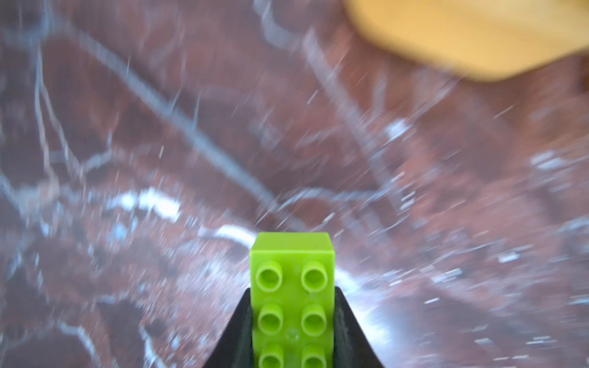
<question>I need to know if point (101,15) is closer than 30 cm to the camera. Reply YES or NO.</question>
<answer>YES</answer>
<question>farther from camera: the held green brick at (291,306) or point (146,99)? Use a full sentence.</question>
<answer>Between the held green brick at (291,306) and point (146,99), the more distant from the lens is point (146,99).</answer>
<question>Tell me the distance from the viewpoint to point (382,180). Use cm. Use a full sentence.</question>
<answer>Along the camera's viewing axis, point (382,180) is 15.3 cm out.</answer>
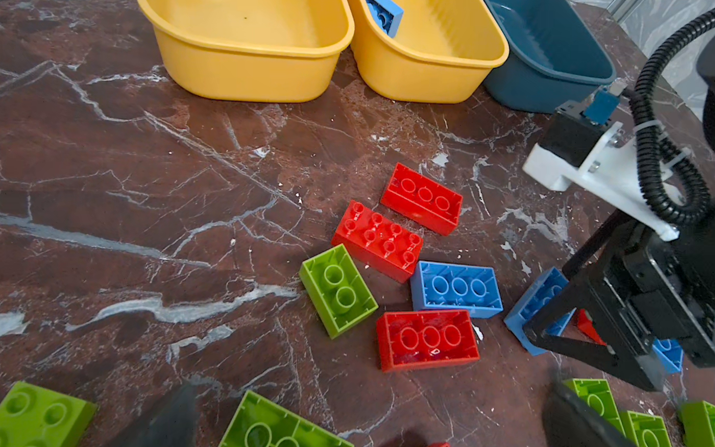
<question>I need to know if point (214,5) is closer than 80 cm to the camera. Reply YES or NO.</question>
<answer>YES</answer>
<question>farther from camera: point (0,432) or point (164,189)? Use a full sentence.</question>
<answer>Between point (0,432) and point (164,189), the more distant from the lens is point (164,189).</answer>
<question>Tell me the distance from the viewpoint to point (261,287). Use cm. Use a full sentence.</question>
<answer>Along the camera's viewing axis, point (261,287) is 24.2 cm out.</answer>
